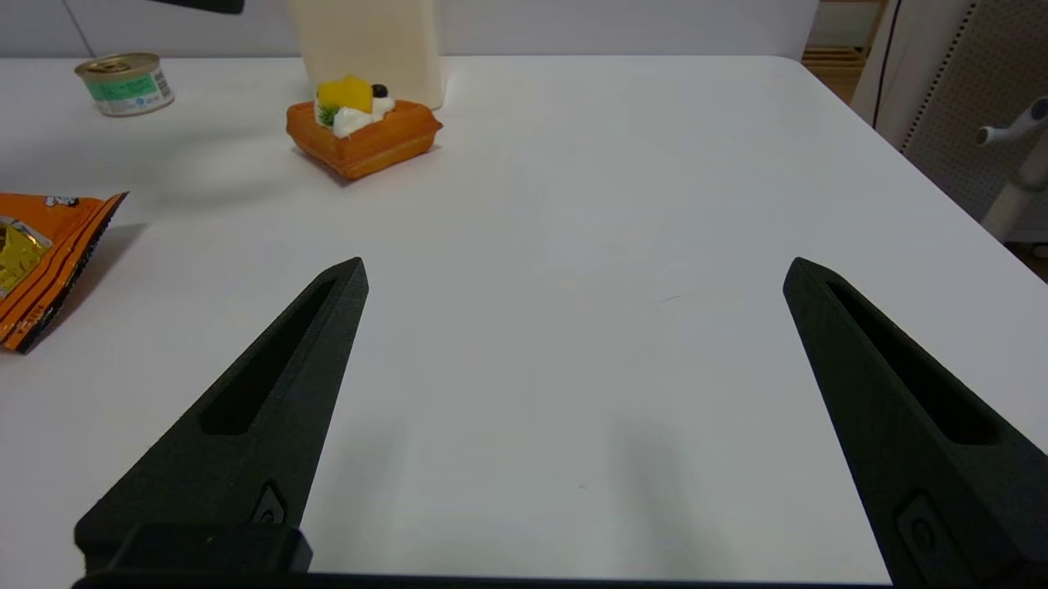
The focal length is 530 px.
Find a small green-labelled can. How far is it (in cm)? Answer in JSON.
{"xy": [125, 83], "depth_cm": 45.3}
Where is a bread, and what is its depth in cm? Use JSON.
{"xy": [364, 135], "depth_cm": 37.0}
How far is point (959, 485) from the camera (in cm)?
7.6
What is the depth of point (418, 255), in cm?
32.0
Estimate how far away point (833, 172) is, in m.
0.396
